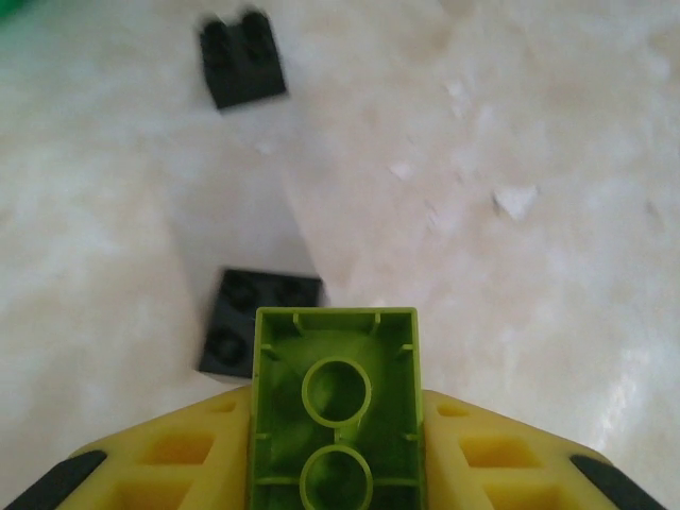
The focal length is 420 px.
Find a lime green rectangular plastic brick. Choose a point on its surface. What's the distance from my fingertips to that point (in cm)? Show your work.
Where the fingertips would meet: pixel (336, 411), depth ≈ 9.4 cm
Lime green rectangular plastic brick: pixel (347, 459), depth ≈ 8.2 cm
Forward = object depth - fingertip depth = 8.2 - 9.4 = -1.2 cm
Right of the fingertips ≈ 0.2 cm
Down from the fingertips ≈ 0.5 cm
Distance = sqrt(forward^2 + right^2 + down^2) = sqrt((-1.2)^2 + 0.2^2 + 0.5^2) = 1.3 cm
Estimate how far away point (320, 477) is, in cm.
8.1
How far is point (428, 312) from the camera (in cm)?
13.4
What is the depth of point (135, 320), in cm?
14.2
